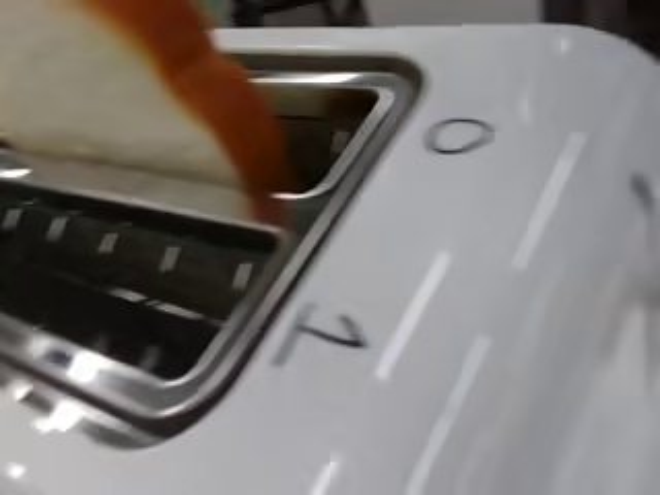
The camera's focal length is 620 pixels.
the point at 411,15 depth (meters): 1.20
